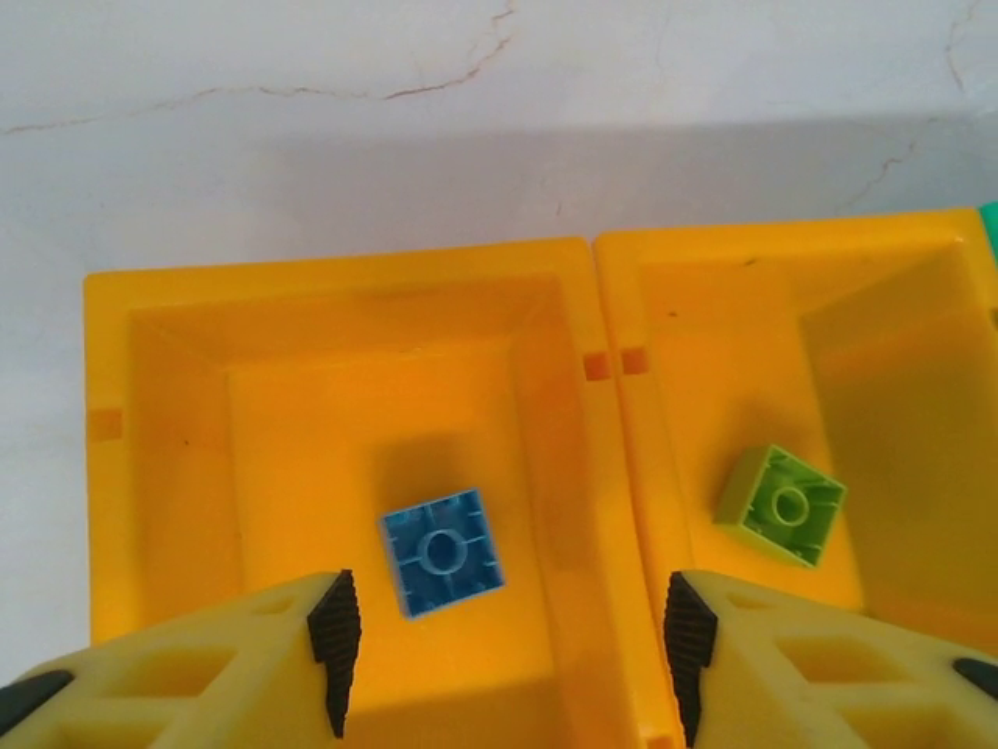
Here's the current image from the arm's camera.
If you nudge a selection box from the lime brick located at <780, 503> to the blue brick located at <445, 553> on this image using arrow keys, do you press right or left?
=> left
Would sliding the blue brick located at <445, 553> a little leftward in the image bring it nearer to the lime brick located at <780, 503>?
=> no
